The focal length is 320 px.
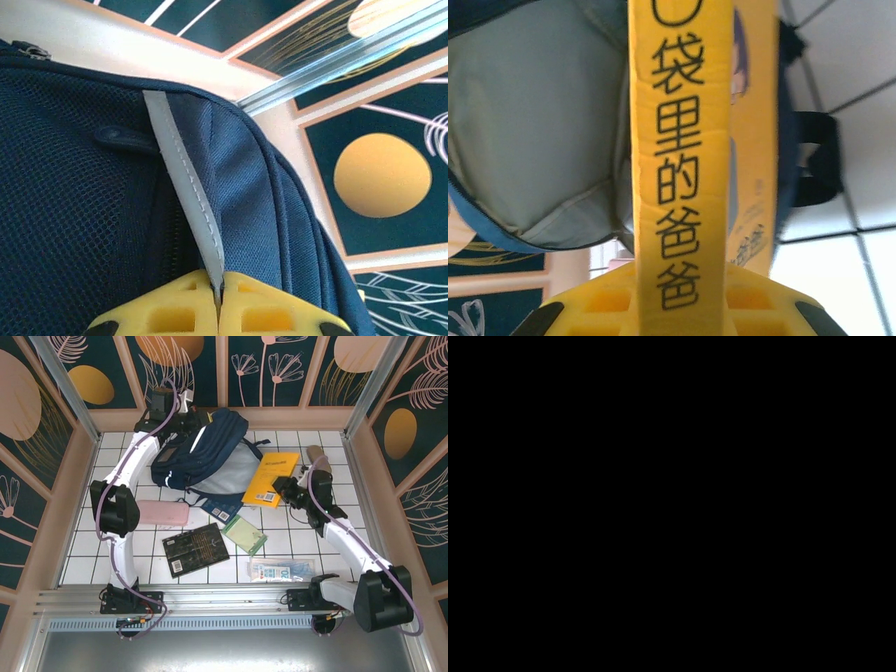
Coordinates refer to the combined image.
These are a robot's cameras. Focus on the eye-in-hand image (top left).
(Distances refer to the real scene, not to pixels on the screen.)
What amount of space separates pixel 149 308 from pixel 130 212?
0.148ft

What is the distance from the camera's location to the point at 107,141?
0.12m

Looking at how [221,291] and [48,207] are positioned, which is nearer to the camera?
[221,291]

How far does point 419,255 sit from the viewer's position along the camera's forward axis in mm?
644

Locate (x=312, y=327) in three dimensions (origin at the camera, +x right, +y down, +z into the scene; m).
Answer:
(0.017, 0.031, 0.062)

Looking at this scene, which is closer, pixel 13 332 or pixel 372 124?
pixel 13 332

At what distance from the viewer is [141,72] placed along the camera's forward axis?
1.575 ft

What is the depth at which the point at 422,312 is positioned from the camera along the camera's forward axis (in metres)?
0.65

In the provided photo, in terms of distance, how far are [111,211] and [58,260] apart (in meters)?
0.02

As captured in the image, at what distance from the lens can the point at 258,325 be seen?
0.235 ft

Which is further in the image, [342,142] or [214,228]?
[342,142]

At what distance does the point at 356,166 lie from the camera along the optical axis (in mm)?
698

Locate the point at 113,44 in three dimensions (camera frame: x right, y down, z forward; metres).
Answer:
(-0.137, -0.154, 0.387)

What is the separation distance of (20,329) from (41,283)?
13 mm

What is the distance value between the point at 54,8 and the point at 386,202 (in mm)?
666

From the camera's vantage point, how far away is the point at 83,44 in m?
0.37

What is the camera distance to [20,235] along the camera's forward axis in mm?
97

